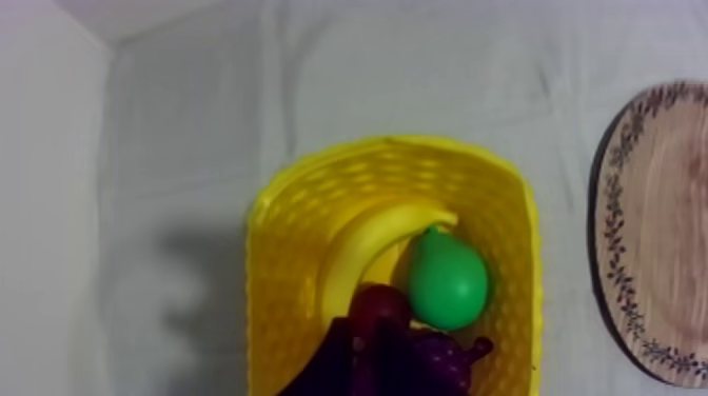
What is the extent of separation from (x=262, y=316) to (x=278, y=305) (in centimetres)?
1.8

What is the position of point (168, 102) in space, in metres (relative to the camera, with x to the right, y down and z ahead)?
(-0.198, -0.106, 0.394)

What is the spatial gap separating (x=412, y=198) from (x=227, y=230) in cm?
17.5

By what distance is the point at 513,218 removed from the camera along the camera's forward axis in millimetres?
256

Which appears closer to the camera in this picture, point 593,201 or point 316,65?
point 593,201

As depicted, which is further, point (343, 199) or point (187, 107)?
point (187, 107)

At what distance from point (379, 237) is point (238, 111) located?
19.2 centimetres

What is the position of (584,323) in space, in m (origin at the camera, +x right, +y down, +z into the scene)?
(0.205, 0.108, 0.309)

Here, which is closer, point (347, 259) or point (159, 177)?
point (347, 259)

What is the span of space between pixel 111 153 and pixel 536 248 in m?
0.428

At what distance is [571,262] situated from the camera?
31.8 cm

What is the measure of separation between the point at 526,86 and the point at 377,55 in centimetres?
14.4

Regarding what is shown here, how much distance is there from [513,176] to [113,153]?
0.402m

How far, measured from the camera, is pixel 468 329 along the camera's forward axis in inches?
12.05

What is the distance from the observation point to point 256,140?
38.0 centimetres

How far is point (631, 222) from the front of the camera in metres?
0.302

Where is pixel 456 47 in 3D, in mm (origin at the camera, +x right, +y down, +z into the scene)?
(98, -146, 359)

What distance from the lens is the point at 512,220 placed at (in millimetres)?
258

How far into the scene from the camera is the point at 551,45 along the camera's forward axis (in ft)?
1.124

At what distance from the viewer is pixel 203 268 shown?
1.202 feet

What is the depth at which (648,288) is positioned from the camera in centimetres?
29.3
